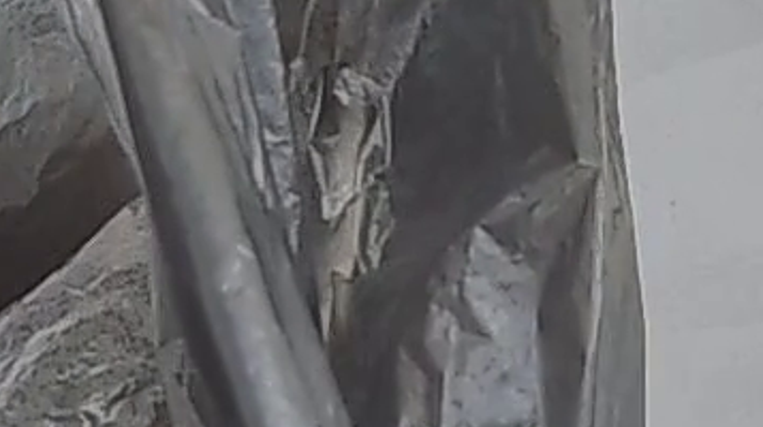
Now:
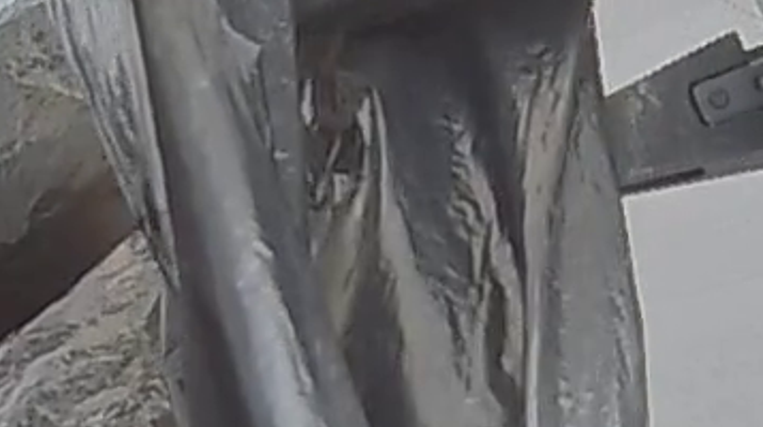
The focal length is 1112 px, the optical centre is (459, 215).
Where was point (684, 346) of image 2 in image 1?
[721, 378]
